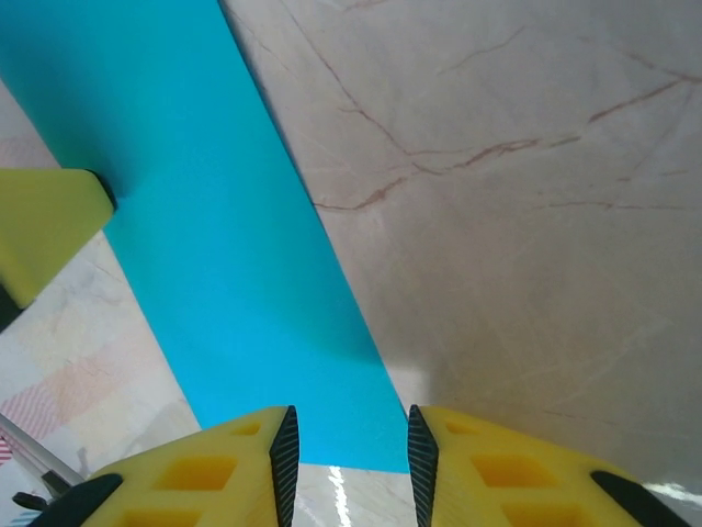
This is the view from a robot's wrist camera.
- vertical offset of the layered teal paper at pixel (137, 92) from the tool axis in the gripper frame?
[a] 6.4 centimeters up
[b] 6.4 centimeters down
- [a] 6.4 centimeters up
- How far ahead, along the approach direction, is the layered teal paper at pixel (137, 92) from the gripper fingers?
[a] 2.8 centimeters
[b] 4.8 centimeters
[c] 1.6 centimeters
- [b] 4.8 centimeters
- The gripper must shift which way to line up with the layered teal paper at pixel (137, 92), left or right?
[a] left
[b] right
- [a] left
